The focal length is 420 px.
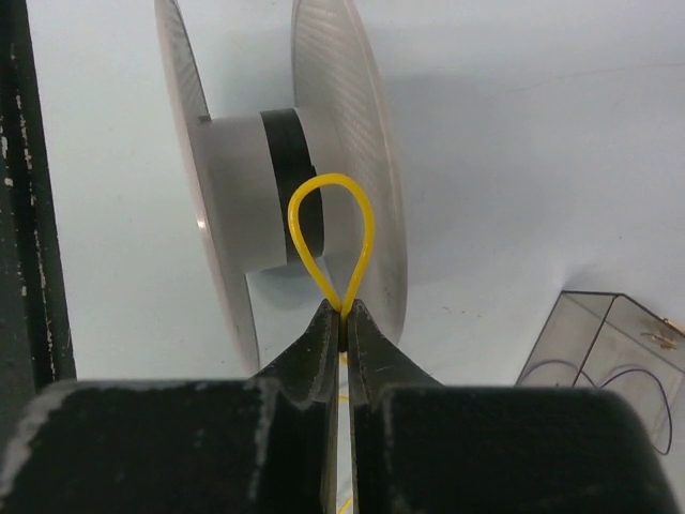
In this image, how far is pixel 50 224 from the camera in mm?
296

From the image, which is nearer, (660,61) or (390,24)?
(390,24)

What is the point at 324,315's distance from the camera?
122 mm

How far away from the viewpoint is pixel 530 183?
0.368 meters

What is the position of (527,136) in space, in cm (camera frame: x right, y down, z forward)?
(15.9, -10.9, 36.8)

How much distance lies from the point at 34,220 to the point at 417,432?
0.350 m

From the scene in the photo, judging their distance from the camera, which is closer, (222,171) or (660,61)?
(222,171)

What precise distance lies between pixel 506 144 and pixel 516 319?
153 mm

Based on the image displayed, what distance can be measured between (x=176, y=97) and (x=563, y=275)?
355mm

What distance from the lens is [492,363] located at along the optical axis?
1.168 feet

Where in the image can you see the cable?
(334, 230)

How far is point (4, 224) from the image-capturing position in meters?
0.286

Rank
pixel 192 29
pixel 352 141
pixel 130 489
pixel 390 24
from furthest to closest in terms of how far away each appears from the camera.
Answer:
1. pixel 390 24
2. pixel 192 29
3. pixel 352 141
4. pixel 130 489

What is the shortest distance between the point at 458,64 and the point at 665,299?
0.293 metres

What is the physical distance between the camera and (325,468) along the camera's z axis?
0.062m

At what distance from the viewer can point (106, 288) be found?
299mm

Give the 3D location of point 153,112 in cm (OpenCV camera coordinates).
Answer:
(-14.4, -10.9, 30.9)

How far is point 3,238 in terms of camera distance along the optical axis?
0.285m
